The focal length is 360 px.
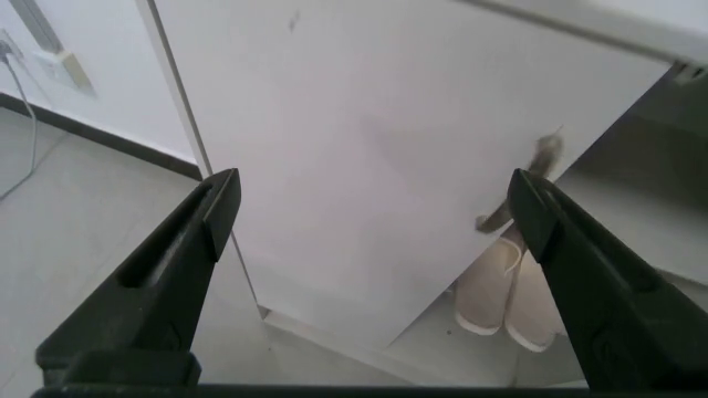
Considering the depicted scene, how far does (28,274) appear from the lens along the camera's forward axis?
0.70 metres

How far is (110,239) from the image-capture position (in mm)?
751

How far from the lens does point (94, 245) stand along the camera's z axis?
740 millimetres

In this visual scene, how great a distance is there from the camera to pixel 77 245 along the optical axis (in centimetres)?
73.8

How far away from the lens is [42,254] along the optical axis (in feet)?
2.37

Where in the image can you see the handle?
[529, 189]

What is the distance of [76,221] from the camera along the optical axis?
2.516 ft

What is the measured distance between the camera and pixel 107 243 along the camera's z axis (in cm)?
74.5
